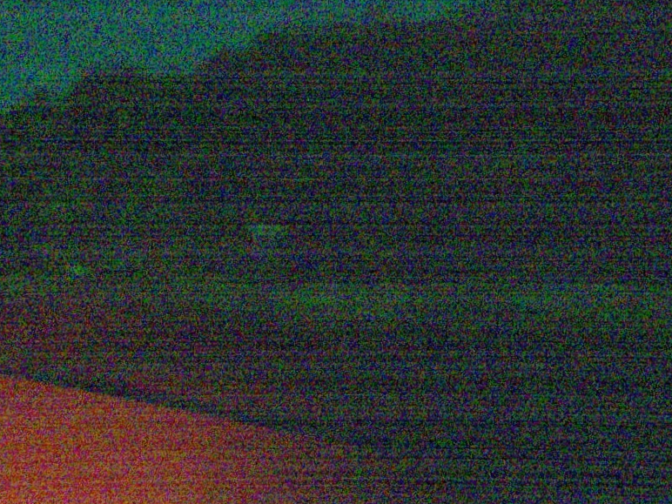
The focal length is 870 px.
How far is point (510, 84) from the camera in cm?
3791

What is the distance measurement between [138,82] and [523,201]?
111 ft

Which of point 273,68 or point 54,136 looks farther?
point 54,136

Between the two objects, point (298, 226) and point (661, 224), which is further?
point (298, 226)

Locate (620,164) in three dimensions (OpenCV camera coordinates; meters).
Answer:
(9.62, -2.88, 28.92)

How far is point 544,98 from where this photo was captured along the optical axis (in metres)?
35.6

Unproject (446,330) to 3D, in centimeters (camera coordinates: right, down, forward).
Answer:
(63, 44, 497)

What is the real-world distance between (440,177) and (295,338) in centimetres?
1921

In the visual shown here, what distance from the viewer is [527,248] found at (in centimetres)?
3187

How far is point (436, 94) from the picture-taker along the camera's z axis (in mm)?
38012

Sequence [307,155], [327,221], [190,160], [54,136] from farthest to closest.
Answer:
1. [54,136]
2. [190,160]
3. [307,155]
4. [327,221]

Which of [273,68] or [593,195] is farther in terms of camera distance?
[273,68]

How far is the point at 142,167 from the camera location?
54.2 metres

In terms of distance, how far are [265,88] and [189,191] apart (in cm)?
852

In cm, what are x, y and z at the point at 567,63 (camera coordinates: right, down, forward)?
(979, -776, 3609)

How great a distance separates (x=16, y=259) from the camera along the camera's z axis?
55099 millimetres

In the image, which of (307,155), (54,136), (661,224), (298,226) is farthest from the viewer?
(54,136)

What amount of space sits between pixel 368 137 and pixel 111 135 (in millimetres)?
23710

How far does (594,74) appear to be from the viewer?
3167 centimetres

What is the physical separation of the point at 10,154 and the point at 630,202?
5419cm

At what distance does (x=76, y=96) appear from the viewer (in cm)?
6131

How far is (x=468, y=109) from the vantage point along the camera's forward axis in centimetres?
3822

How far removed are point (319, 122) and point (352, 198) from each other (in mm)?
8389
